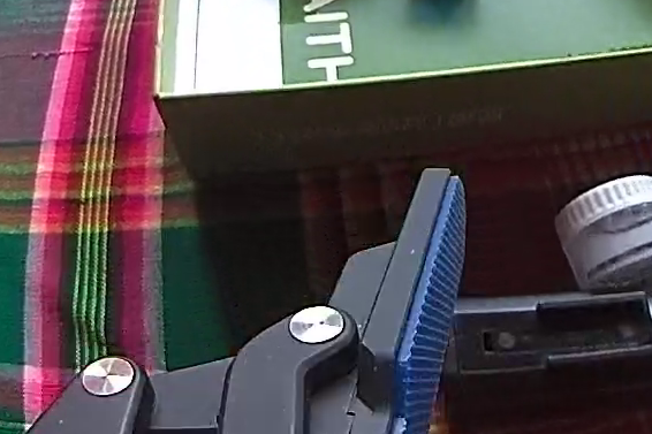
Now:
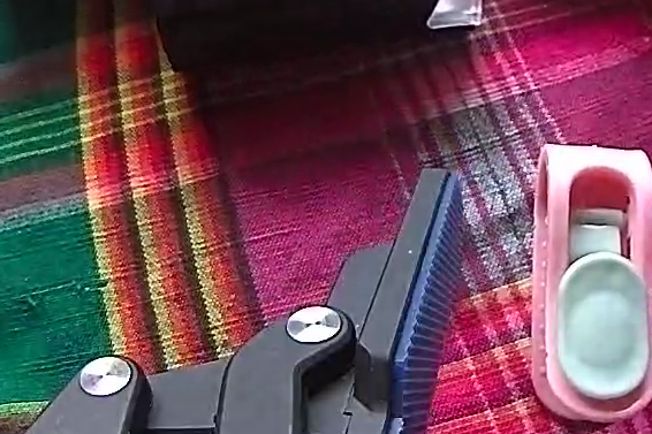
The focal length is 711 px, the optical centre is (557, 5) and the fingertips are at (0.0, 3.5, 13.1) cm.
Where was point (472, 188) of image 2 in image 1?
out of view
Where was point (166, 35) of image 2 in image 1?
[450, 406]
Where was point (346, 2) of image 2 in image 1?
[622, 382]
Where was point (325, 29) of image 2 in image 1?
[594, 396]
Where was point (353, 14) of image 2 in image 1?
[625, 389]
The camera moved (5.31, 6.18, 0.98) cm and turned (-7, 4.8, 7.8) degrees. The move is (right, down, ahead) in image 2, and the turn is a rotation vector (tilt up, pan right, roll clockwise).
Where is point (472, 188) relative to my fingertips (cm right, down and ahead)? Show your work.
In image 1: out of view, so can't triangulate
Depth by eye ≈ 13.1 cm
Right of the camera = (x - centre x) · depth / focal length = (472 - 557) · 13.1 / 711 = -1.6 cm
Down from the camera = (y - centre y) · depth / focal length = (188 - 5) · 13.1 / 711 = 3.4 cm
Offset = (right, down, depth) - fingertips = (-1.6, 3.4, 13.1) - (0.0, 3.5, 13.1) = (-1.6, -0.1, 0.0) cm
Between the fingers? yes
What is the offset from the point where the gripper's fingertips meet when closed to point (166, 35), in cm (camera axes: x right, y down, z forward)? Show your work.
In image 1: (450, 406)
Lens distortion: too large to triangulate
Depth by eye ≈ 12.3 cm
Right of the camera ≈ -7.6 cm
Down from the camera ≈ 0.6 cm
Offset = (right, down, depth) - fingertips = (-7.6, 0.6, 12.3) - (0.0, 3.5, 13.1) = (-7.6, -2.9, -0.8) cm
Between the fingers? no
